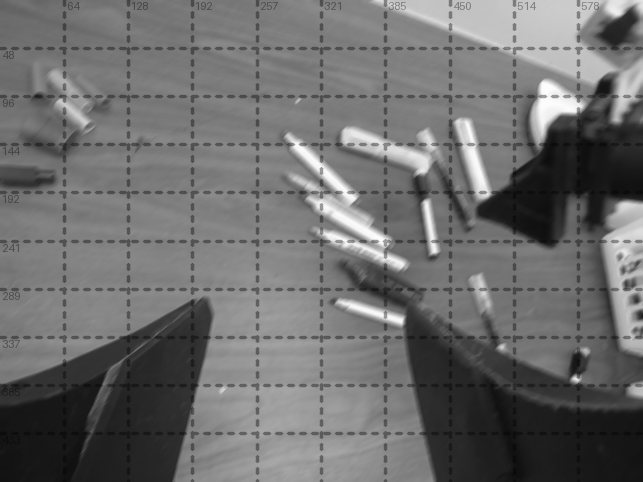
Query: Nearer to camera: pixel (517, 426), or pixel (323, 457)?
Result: Pixel (517, 426).
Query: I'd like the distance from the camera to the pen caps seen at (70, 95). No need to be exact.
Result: About 33cm.
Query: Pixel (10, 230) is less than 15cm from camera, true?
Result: No.
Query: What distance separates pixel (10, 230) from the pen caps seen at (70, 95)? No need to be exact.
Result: About 12cm.
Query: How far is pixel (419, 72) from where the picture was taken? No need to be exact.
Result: About 55cm.
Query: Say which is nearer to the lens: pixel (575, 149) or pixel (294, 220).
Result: Pixel (575, 149).
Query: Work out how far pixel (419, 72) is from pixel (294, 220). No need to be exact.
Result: About 31cm.
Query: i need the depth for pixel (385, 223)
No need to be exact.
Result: About 43cm.
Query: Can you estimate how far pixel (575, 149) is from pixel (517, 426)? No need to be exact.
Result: About 25cm.
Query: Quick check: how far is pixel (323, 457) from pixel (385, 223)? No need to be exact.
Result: About 24cm.
